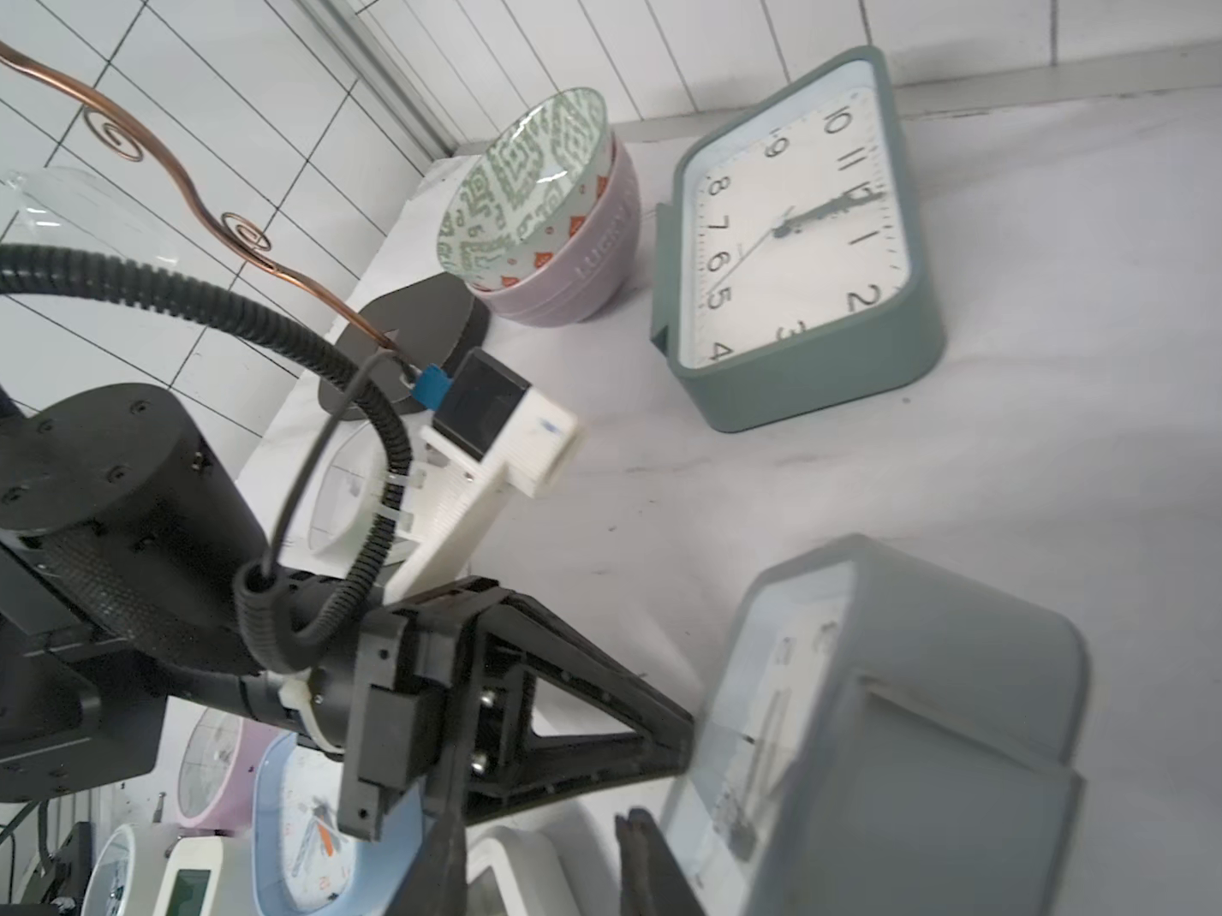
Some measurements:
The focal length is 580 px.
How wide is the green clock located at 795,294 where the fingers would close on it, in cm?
roughly 11 centimetres
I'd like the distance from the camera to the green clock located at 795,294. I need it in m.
roughly 0.23 metres
